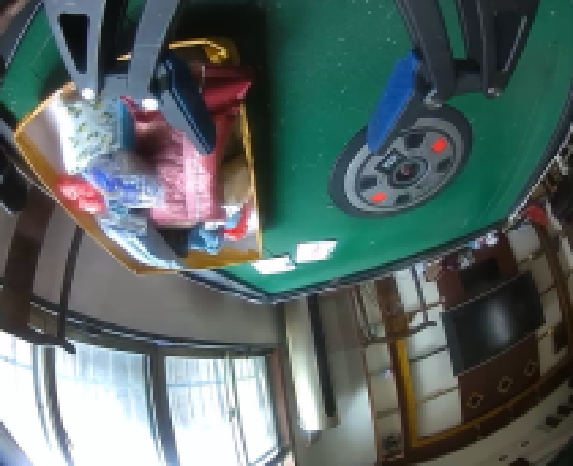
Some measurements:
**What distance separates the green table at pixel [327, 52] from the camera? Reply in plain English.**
Around 14.7cm.

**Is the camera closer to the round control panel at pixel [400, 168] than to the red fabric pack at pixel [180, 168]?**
nope

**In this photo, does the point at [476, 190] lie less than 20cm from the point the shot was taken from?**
nope

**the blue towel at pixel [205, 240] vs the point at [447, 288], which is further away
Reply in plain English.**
The point at [447, 288].

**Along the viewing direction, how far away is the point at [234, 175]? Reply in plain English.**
Approximately 21.7cm.

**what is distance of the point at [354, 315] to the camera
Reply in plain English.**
Depth: 226.8cm.

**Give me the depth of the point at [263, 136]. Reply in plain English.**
22.0cm.

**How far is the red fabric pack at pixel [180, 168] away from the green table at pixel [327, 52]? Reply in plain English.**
14.6cm

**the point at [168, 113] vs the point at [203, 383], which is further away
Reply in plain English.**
The point at [203, 383] is deeper.

